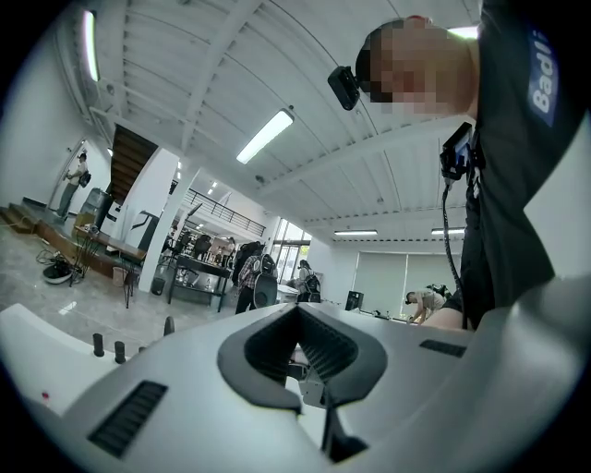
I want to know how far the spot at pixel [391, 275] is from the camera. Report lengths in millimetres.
Depth: 3931 millimetres.
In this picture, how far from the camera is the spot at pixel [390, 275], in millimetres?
Roughly 3972 millimetres.
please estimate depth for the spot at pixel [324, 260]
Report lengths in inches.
Depth: 212.8 inches.
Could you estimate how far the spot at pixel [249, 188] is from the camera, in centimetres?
Its depth is about 324.4 centimetres.
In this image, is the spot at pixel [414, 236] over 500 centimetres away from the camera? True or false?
False
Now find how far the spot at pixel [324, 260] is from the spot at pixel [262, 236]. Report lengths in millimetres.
It comes to 2909 millimetres.
